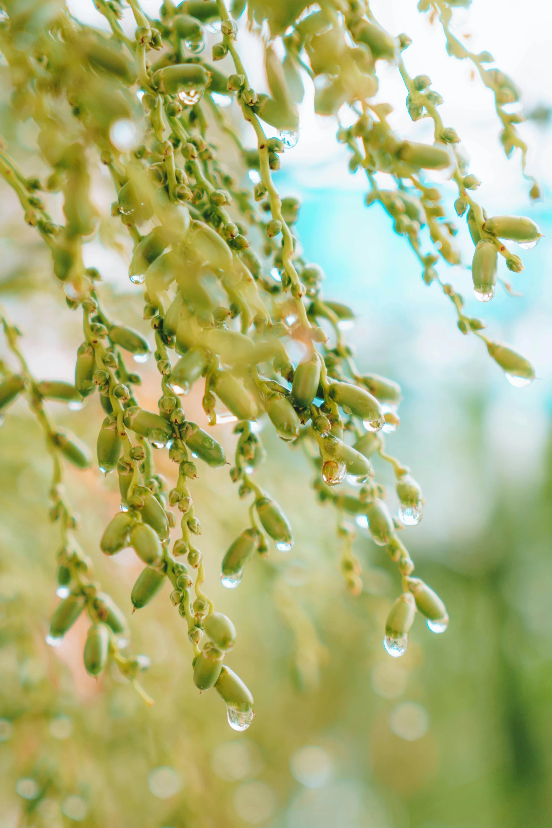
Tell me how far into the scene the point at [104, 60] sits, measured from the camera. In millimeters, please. 153 mm
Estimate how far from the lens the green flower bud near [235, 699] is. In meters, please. 0.178 m
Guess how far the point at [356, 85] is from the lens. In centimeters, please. 15.7 cm
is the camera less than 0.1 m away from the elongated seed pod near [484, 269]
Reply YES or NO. NO
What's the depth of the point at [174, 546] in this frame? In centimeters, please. 18.7 cm
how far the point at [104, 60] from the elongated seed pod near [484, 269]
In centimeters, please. 8.6 cm
